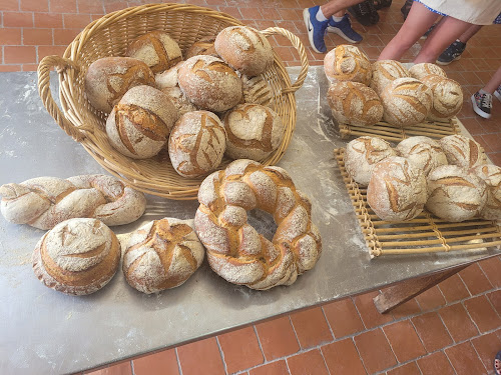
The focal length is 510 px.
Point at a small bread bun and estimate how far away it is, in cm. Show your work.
Pixel: (141, 122)
Opposite edges: (121, 153), (160, 91)
Span in pixels = √((160 − 121)² + (153 − 91)²) = 73 px
Real span ≈ 16.2 cm
Distance = focal length × real span / span in pixels = 510 × 16.2 / 73 = 113.2 cm
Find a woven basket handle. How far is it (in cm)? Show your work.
Pixel: (48, 95)
Opposite edges: (46, 56), (75, 140)
Span in pixels = √((75 − 46)² + (140 − 56)²) = 89 px
Real span ≈ 17.8 cm
Distance = focal length × real span / span in pixels = 510 × 17.8 / 89 = 102.0 cm
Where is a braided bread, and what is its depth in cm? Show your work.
Pixel: (243, 238)
Opposite edges: (214, 172), (296, 278)
Span in pixels = √((296 − 214)² + (278 − 172)²) = 134 px
Real span ≈ 28.3 cm
Distance = focal length × real span / span in pixels = 510 × 28.3 / 134 = 107.7 cm
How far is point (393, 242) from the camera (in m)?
1.239
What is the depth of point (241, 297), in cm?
109.7
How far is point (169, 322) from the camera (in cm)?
103.5
